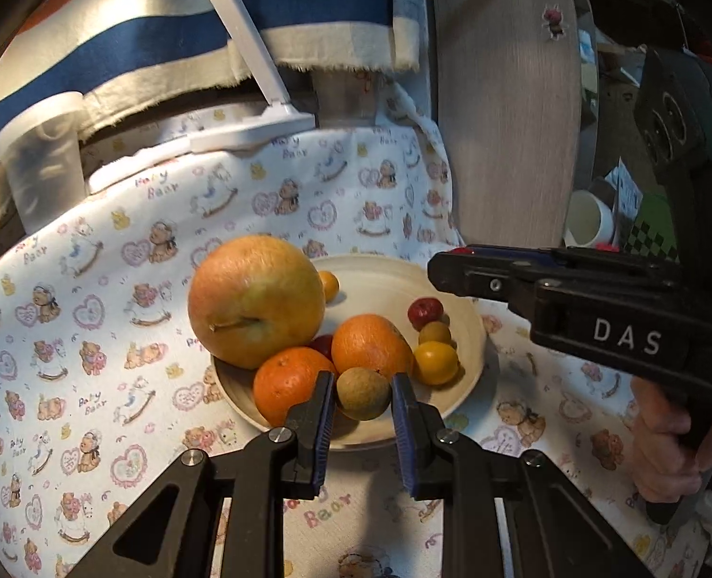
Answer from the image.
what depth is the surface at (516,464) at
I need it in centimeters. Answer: ~6.3 centimeters.
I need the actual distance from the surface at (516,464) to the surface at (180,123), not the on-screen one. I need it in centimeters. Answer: ~40.5 centimeters.
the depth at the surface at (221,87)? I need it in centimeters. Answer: ~27.4 centimeters.
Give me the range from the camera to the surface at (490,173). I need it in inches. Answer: ~13.1 inches.
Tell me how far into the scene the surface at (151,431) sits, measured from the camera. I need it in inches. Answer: ~5.8 inches.
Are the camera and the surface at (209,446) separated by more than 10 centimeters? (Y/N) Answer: Y.
